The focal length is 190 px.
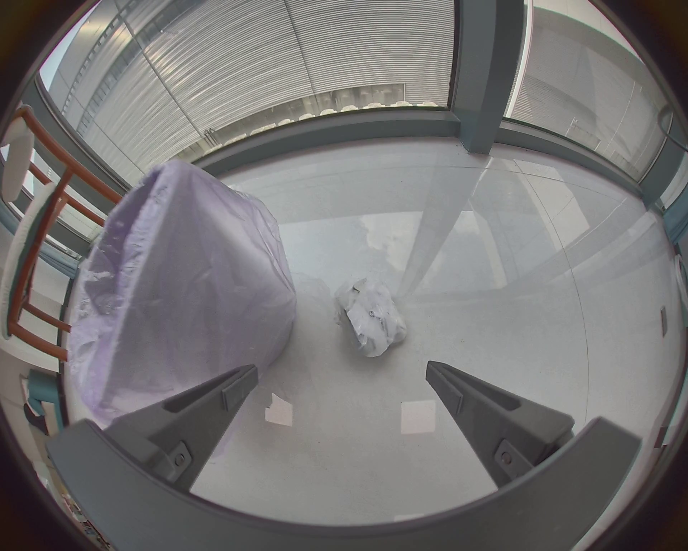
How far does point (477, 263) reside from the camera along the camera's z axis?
0.264 m

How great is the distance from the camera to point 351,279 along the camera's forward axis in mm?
292

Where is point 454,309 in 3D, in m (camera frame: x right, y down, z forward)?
(0.164, 0.049, 0.247)

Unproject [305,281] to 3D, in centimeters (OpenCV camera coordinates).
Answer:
(-6.1, 0.9, 30.4)

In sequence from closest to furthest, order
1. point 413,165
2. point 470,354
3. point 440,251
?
1. point 470,354
2. point 440,251
3. point 413,165

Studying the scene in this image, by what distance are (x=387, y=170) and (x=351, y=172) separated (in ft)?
0.256

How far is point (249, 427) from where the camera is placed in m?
0.224

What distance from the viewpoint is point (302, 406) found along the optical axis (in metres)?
0.233

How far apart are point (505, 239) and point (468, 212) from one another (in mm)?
85

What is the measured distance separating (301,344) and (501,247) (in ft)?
1.221

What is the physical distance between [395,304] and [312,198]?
267 mm

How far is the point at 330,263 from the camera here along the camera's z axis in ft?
1.008

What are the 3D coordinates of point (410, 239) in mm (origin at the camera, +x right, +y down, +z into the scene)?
(114, -61, 300)

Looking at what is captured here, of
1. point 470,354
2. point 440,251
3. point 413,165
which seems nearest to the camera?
point 470,354

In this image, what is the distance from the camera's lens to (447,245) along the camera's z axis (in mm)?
284

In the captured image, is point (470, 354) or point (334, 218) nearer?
point (470, 354)

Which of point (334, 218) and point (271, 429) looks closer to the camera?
point (271, 429)

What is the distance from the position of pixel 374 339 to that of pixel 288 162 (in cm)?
47.7

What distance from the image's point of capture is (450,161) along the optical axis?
0.349 meters

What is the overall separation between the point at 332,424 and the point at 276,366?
4.70 inches

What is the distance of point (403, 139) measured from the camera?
0.400 meters

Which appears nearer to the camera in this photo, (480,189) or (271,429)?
(271,429)

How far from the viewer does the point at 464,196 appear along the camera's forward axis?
12.26 inches
